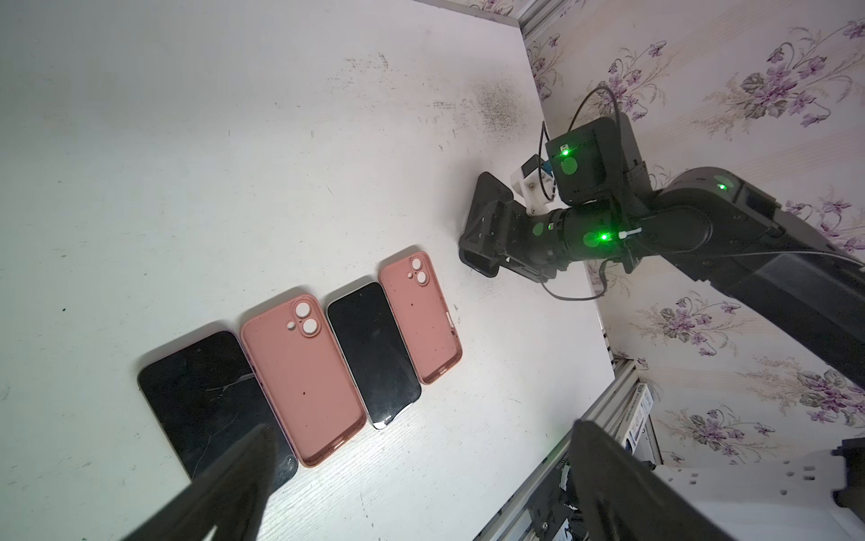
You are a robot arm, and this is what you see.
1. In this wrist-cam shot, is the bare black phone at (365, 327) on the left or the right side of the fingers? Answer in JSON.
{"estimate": "left"}
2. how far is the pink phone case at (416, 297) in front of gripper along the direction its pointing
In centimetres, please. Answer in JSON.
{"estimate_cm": 27}
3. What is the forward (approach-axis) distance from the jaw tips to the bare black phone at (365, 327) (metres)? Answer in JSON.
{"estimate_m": 0.22}
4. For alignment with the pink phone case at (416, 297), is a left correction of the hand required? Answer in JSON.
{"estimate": true}
